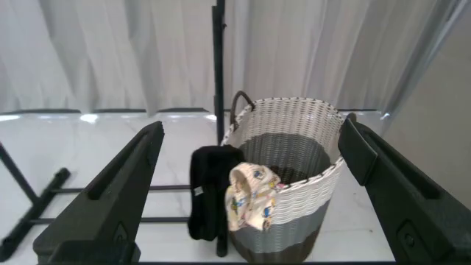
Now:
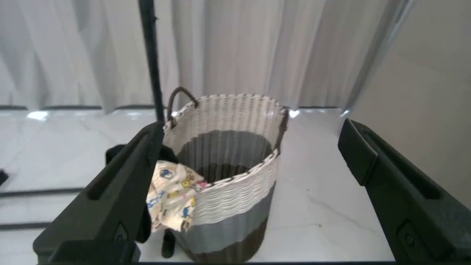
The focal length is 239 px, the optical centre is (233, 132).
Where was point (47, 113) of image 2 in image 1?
[97, 116]
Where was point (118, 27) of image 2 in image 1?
[164, 34]
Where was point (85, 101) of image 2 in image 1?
[130, 105]
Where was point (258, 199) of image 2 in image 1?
[323, 202]
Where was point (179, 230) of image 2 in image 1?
[261, 229]
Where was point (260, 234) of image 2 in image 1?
[314, 237]
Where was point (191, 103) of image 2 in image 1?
[249, 106]
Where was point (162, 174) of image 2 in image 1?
[255, 175]
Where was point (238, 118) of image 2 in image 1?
[289, 120]
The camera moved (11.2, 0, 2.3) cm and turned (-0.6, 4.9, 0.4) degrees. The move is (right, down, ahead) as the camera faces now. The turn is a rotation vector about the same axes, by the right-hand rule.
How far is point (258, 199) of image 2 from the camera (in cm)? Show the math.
Match in image 1: (323, 202)
Lens distortion: small
Without the rotation = (323, 202) rotated by (0.6, -4.9, -0.4) degrees = (301, 197)
Parallax in x = 301 - 258 = 43 px
Pixels from centre = 301 - 233 = 68 px
Depth = (focal length * move right - pixels from centre * move ahead) / parallax = (239 * 11.2 - 68 * 2.3) / 43 = (2676.8 - 156.4) / 43 = 2520.4 / 43 = 58.6 cm
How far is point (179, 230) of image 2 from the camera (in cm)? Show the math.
Match in image 1: (261, 229)
Lens distortion: small
Without the rotation = (261, 229) rotated by (0.6, -4.9, -0.4) degrees = (241, 225)
Parallax in x = 241 - 179 = 62 px
Pixels from centre = 241 - 233 = 8 px
Depth = (focal length * move right - pixels from centre * move ahead) / parallax = (239 * 11.2 - 8 * 2.3) / 62 = (2676.8 - 18.4) / 62 = 2658.4 / 62 = 42.9 cm
